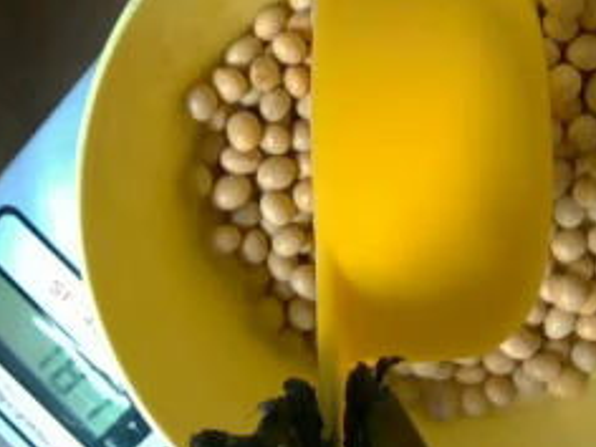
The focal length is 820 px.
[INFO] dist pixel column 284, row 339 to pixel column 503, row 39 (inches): 3
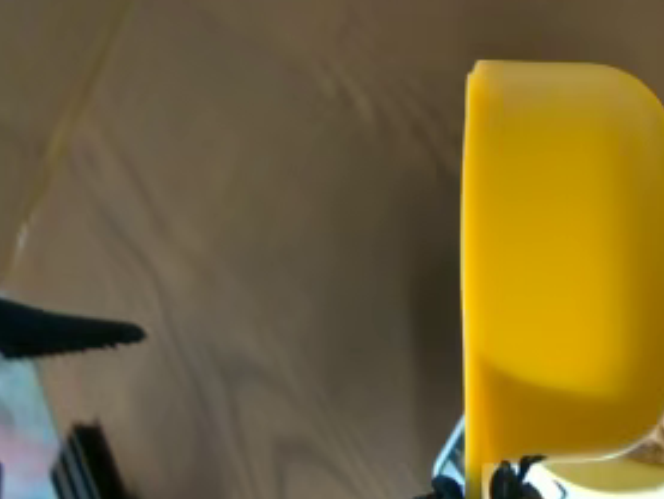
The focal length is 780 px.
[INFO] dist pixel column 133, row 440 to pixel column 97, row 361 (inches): 5
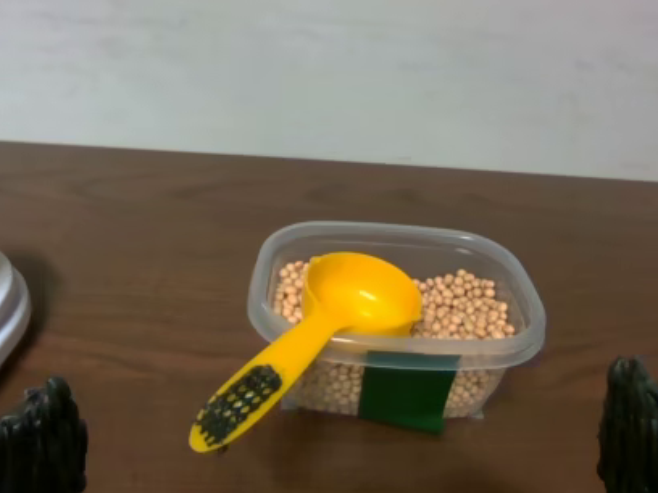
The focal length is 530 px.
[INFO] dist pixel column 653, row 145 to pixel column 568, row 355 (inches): 15
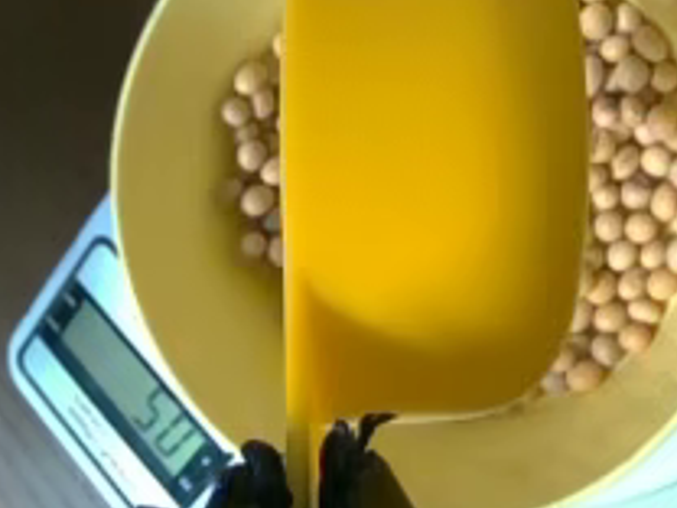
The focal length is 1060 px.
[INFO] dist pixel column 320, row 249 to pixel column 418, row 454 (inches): 5
